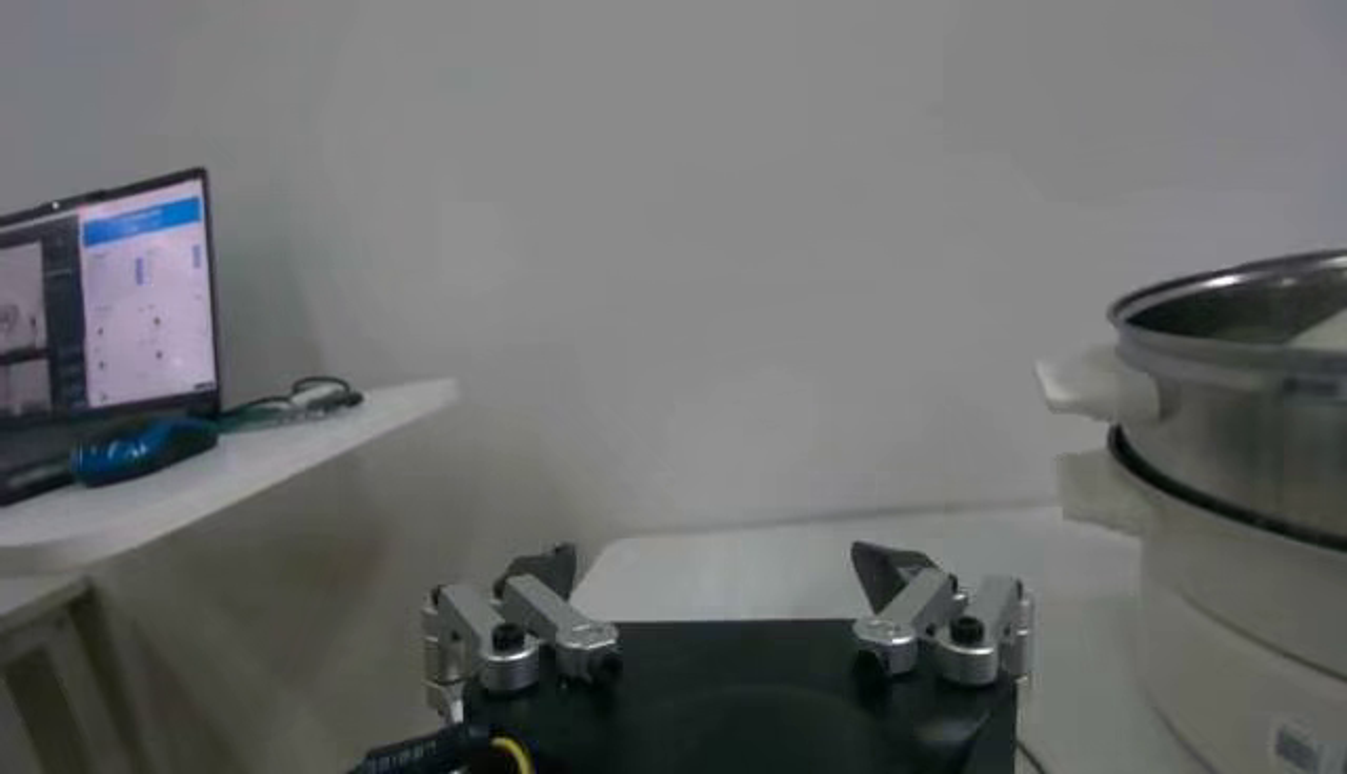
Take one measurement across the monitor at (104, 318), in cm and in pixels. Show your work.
Physical span ~ 23.8 cm
Endpoints: (97, 191), (111, 414)
Span in pixels = sqrt((111 - 97)**2 + (414 - 191)**2) = 223 px
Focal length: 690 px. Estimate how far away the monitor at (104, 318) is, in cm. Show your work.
Distance = focal length * physical span / span in pixels = 690 * 23.8 / 223 = 73.6 cm
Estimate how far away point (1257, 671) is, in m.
0.285
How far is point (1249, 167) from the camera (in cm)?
54.9
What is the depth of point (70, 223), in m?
0.732
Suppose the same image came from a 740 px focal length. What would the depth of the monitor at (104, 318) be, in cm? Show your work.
Distance = focal length * physical span / span in pixels = 740 * 23.8 / 223 = 79.0 cm
